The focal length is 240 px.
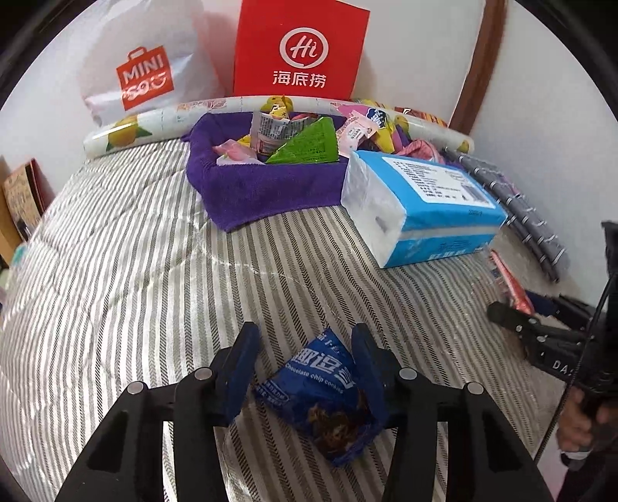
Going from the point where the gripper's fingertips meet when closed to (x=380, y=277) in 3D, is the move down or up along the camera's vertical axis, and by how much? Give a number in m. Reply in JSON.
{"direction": "up", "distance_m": 0.028}

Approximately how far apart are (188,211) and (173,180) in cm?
6.9

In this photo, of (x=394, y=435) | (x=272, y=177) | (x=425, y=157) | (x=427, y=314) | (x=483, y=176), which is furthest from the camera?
(x=483, y=176)

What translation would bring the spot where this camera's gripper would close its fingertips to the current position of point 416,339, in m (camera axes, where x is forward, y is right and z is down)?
(0.009, 0.073, 0.012)

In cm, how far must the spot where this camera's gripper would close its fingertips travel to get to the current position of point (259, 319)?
2.7

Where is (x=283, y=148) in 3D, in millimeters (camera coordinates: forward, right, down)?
(224, -23, -123)

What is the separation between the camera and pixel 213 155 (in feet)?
0.617

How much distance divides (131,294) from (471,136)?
923mm

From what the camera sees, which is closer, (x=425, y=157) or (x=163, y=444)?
(x=163, y=444)

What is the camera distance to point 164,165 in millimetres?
239

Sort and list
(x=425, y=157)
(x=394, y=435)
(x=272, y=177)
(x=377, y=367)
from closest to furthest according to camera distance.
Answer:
1. (x=377, y=367)
2. (x=394, y=435)
3. (x=272, y=177)
4. (x=425, y=157)

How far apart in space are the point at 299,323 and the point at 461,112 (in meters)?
0.846

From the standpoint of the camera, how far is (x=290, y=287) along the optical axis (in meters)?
0.153

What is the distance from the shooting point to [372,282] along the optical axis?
16.5 cm

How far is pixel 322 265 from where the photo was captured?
168 millimetres

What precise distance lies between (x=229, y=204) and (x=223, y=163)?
49 millimetres

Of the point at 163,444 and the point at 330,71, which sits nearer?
the point at 163,444

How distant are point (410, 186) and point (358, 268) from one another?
0.071 meters

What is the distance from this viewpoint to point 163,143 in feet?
0.949

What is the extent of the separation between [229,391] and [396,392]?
0.055m

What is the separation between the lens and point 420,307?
0.511ft

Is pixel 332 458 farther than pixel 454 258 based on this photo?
No

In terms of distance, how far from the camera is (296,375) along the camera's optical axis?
107 millimetres

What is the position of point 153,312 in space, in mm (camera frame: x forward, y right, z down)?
(124, -94, 27)

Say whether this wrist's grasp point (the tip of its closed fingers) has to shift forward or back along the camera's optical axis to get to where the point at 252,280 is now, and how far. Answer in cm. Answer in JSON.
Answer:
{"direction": "forward", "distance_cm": 2.1}

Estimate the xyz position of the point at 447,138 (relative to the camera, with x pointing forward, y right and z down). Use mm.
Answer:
(437, 345, -315)

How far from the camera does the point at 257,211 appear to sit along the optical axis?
187mm
